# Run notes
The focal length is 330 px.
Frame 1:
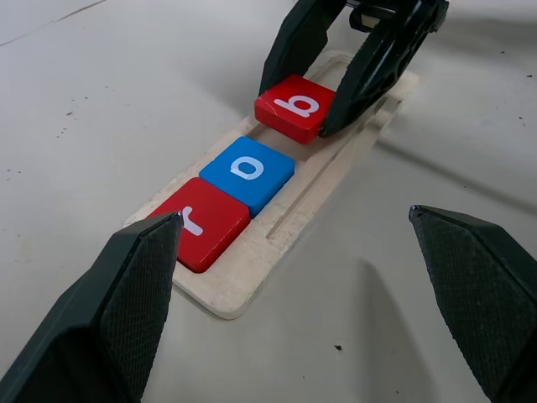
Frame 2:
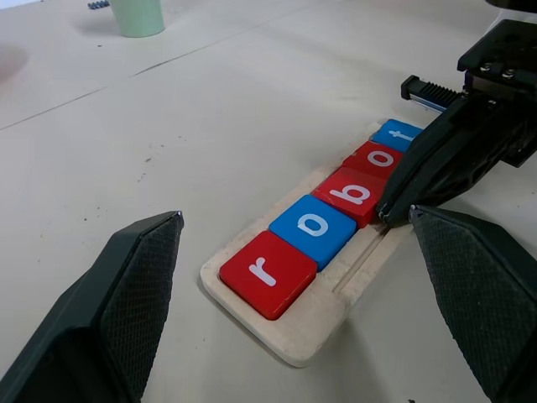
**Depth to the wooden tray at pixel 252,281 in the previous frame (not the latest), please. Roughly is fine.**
11 centimeters

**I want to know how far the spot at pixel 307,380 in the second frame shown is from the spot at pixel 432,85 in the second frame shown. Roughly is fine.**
17 centimeters

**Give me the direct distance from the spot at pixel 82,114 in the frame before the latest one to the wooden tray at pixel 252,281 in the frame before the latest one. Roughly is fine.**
14 centimeters

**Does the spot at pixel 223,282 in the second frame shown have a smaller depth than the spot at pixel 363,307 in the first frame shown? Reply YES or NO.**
NO

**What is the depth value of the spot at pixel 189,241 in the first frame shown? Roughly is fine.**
12 centimeters

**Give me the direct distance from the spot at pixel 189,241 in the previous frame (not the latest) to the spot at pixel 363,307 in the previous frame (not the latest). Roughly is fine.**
6 centimeters

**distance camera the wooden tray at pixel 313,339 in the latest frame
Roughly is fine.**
12 centimeters

